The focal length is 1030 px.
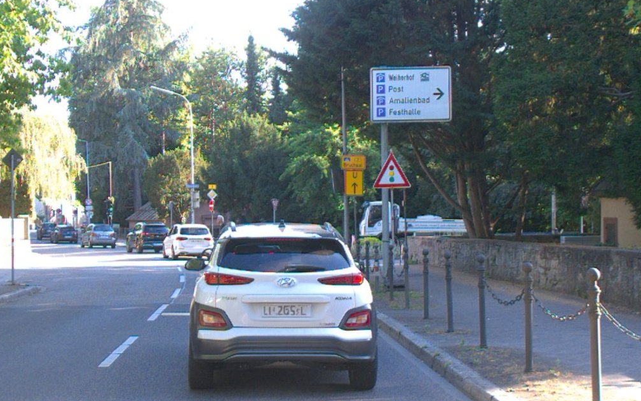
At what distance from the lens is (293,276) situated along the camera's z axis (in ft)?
30.6

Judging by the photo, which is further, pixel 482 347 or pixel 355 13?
pixel 355 13

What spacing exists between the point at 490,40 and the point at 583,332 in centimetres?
1623

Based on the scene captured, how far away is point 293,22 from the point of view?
110 feet

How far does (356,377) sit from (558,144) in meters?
17.5

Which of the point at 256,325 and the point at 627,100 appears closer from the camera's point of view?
the point at 256,325

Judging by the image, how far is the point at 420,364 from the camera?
11.7 meters

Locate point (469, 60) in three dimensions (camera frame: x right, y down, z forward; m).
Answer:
(4.28, -3.84, 29.87)

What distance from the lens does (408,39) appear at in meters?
29.0

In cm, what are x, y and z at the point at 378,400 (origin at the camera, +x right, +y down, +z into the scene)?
(52, 173, 929)

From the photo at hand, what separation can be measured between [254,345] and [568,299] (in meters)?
10.3

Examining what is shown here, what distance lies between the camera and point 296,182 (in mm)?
67717

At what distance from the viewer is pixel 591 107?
2525 cm

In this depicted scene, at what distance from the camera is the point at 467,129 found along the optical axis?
1207 inches

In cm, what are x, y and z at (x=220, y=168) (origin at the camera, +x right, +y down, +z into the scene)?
(-694, -209, 7091)

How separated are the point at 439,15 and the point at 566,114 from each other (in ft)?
26.4

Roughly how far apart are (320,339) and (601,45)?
54.7 ft

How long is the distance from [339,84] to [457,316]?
18.0m

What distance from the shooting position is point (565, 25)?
24.1m

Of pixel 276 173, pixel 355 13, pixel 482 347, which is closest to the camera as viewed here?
pixel 482 347

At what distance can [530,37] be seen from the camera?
23.8 m

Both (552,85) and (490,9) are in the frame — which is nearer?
(552,85)

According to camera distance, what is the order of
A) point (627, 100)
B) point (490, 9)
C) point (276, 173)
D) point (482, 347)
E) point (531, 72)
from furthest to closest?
1. point (276, 173)
2. point (490, 9)
3. point (531, 72)
4. point (627, 100)
5. point (482, 347)
